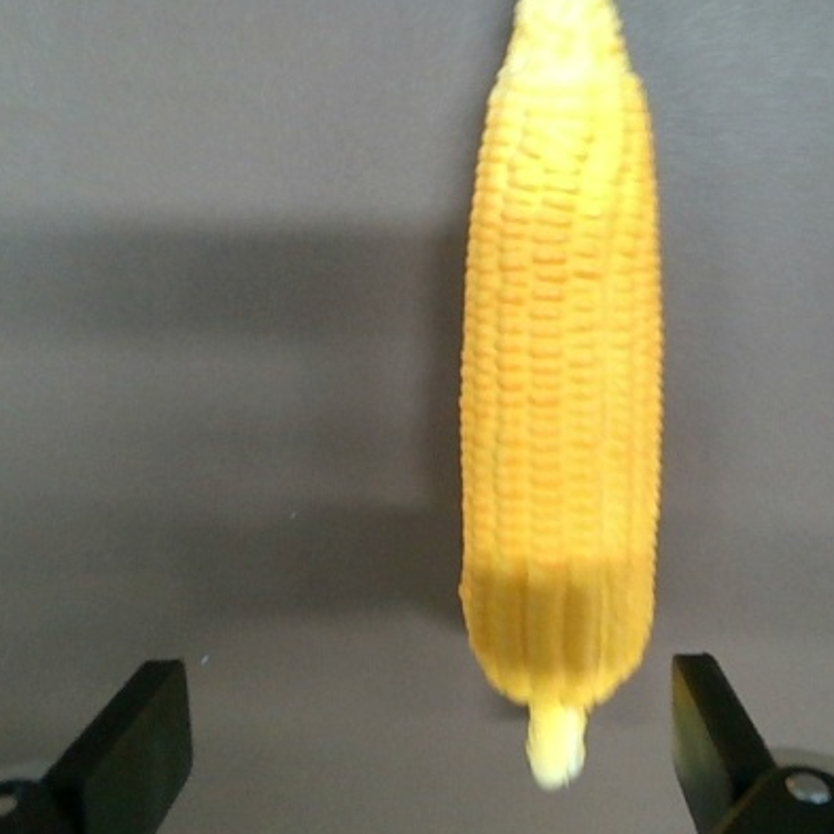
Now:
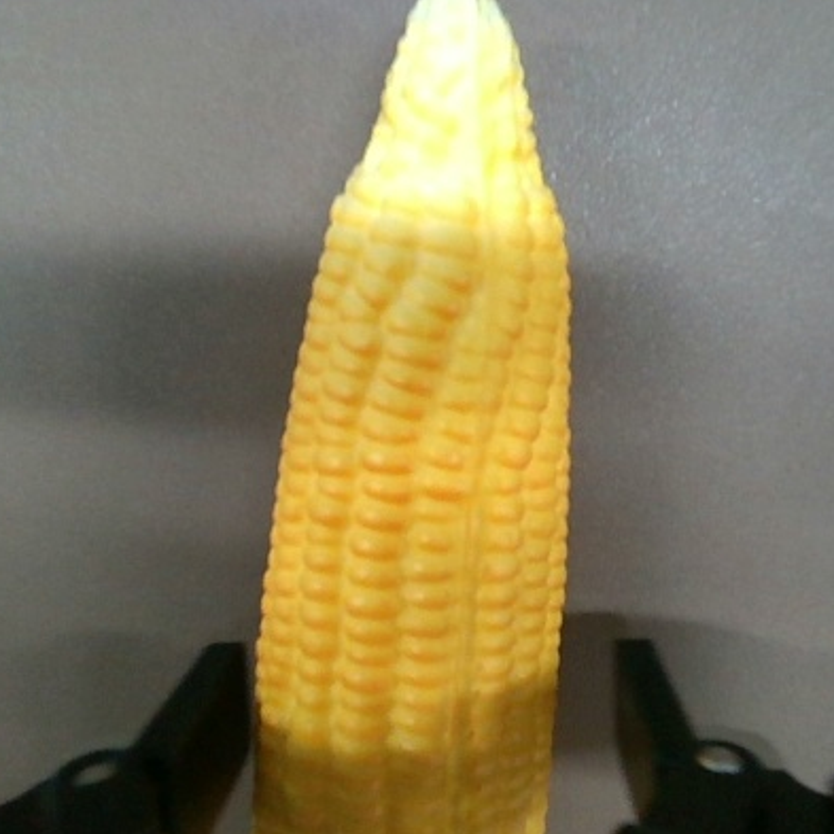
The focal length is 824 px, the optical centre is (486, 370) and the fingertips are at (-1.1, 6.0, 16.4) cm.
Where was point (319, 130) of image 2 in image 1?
[456, 53]
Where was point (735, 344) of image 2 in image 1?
[765, 178]
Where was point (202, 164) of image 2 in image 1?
[375, 85]
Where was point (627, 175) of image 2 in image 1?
[679, 61]
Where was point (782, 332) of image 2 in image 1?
[798, 165]
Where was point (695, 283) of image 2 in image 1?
[733, 135]
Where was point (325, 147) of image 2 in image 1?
[462, 67]
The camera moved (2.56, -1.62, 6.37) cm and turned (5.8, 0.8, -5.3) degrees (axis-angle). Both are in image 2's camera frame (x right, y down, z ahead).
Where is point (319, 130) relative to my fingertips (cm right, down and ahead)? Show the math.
Match in image 1: (456, 53)
Lens distortion: small
Without the rotation = (456, 53) rotated by (-5.8, -0.8, 5.3) degrees = (470, 143)
Parallax in x = 470 − 319 = 151 px
Pixels from centre = 470 − 486 = -16 px
Depth = (focal length × move right − pixels from centre × move ahead) / parallax = (824 × 2.56 − (-16) × 6.37) / 151 = (2109.44 − (-101.92)) / 151 = 2211.36 / 151 = 14.6 cm
Right of the camera = (x − centre x) × depth / focal length = (319 − 486) × 14.6 / 824 = -3.0 cm
Down from the camera = (y − centre y) × depth / focal length = (130 − 370) × 14.6 / 824 = -4.3 cm
Offset = (right, down, depth) − fingertips = (-3.0, -4.3, 14.6) − (-1.1, 6.0, 16.4) = (-1.9, -10.3, -1.8) cm
Is that point where the fingertips would close? no
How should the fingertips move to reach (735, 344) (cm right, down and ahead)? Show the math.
Match in image 1: (765, 178)
Lens distortion: small
Without the rotation = (765, 178) rotated by (-5.8, -0.8, 5.3) degrees = (760, 290)
Parallax in y = 290 − 344 = -54 px
Pixels from centre = 290 − 370 = -80 px
Depth = (focal length × move down − pixels from centre × move ahead) / parallax = (824 × (-1.62) − (-80) × 6.37) / (-54) = (-1334.88 − (-509.6)) / (-54) = -825.28 / (-54) = 15.3 cm
Right of the camera = (x − centre x) × depth / focal length = (735 − 486) × 15.3 / 824 = 4.6 cm
Down from the camera = (y − centre y) × depth / focal length = (344 − 370) × 15.3 / 824 = -0.5 cm
Offset = (right, down, depth) − fingertips = (4.6, -0.5, 15.3) − (-1.1, 6.0, 16.4) = (5.7, -6.5, -1.1) cm
Is that point where the fingertips would close? no
